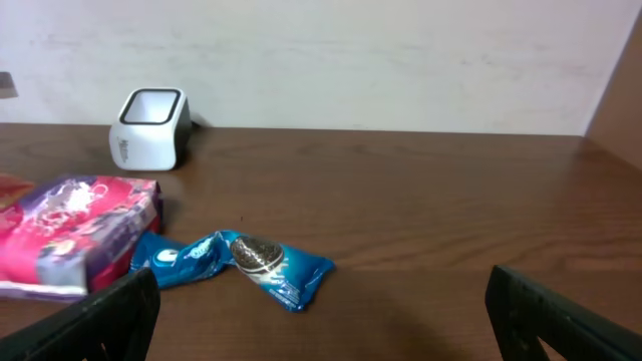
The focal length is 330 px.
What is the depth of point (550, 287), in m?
0.297
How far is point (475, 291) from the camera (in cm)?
29.2
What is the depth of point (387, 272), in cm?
30.9
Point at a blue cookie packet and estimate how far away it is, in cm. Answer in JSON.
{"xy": [286, 270], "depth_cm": 26.7}
